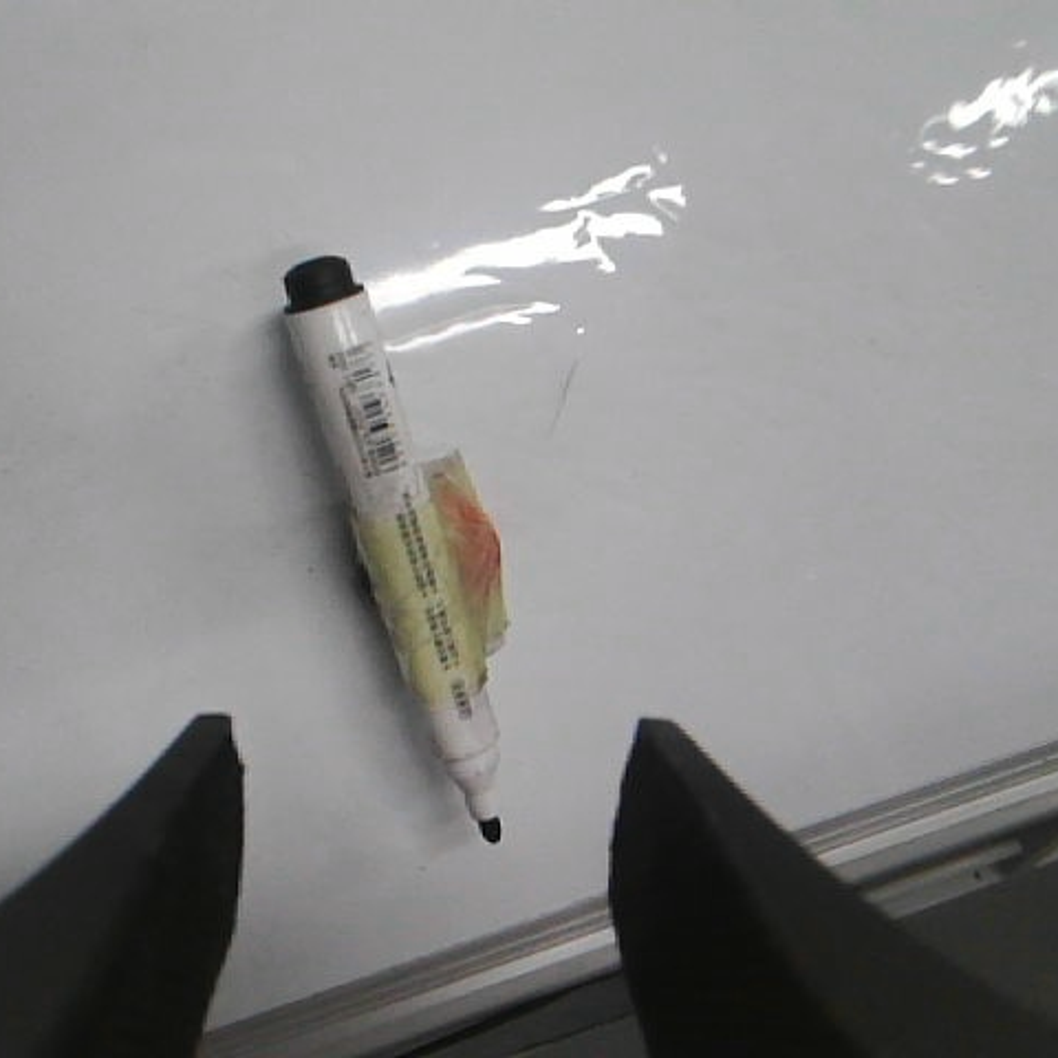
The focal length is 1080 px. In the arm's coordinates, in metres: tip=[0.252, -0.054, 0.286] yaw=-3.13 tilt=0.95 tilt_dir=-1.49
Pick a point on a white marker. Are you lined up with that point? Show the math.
White marker: at (402, 541)
Where the gripper would land if it went straight down: (474, 1027)
Gap right in the picture ~ -0.010 m
Gap up in the picture ~ 0.069 m
Picture right, in the arm's axes = (cos(yaw), sin(yaw)) = (cos(-3.13), sin(-3.13)) = (-1.000, -0.012)
Picture up, in the arm's axes = (-sin(yaw), cos(yaw)) = (0.012, -1.000)
Move = gap right * picture right + gap up * picture up = -0.010 * (-1.000, -0.012) + 0.069 * (0.012, -1.000) = (0.011, -0.069) m
Target = tip + move = (0.252, -0.054) + (0.011, -0.069) = (0.263, -0.123) m
Distance to move = sqrt(0.011**2 + (-0.069)**2) = 0.070 m
Lined up (within 0.02 m)? 0.070 >= 0.02, so no
